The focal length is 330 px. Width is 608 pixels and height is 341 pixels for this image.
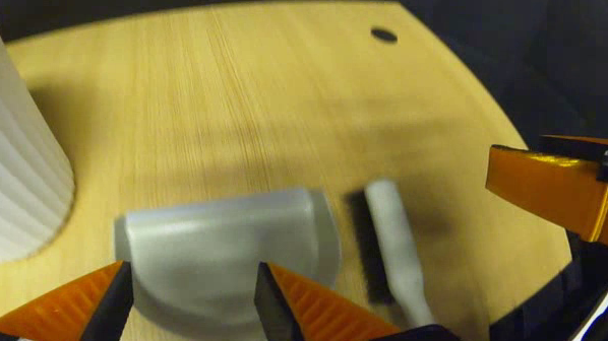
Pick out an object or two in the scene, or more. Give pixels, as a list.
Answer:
- wooden desktop (250,95)
- small white broom (392,248)
- pale grey dustpan (220,259)

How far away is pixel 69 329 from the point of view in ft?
0.24

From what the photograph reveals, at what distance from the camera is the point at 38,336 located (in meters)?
0.06

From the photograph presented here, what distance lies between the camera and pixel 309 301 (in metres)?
0.12

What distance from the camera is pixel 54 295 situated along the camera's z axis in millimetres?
91

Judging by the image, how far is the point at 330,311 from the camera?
11.7cm

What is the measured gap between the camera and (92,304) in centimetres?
9.4
